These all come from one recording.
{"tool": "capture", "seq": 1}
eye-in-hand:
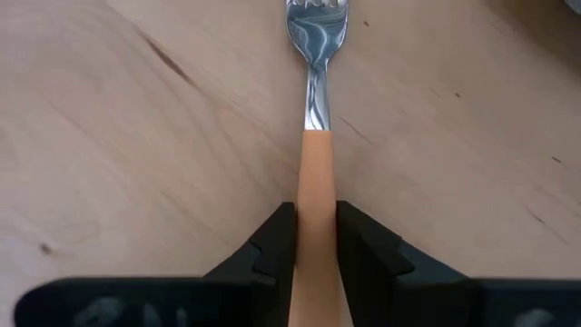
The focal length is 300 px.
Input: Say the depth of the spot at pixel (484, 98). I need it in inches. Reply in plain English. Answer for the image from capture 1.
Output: Looks like 5 inches.
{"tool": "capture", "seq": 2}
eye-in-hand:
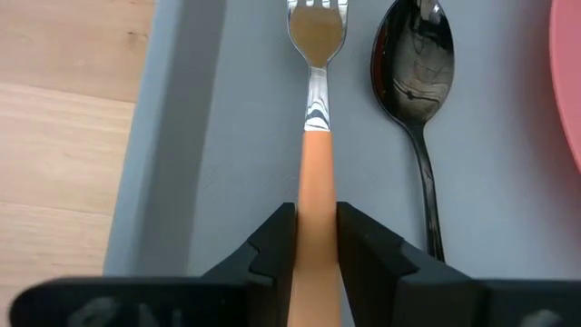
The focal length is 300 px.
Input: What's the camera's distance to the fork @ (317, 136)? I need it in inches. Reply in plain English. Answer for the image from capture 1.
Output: Its depth is about 4 inches.
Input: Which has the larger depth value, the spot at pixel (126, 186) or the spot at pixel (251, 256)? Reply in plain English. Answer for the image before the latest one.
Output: The spot at pixel (126, 186) lies farther out.
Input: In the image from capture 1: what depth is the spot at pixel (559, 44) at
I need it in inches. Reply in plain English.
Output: The spot at pixel (559, 44) sits about 5 inches away.
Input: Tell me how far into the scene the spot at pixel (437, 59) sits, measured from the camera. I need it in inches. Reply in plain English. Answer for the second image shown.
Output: It's 5 inches away.
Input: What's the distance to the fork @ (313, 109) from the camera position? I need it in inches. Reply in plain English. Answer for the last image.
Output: That's 4 inches.
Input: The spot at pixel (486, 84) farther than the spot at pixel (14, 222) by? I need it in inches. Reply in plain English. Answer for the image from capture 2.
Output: I'd say 1 inch.
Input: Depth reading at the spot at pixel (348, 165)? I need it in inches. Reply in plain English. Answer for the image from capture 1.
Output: That's 4 inches.
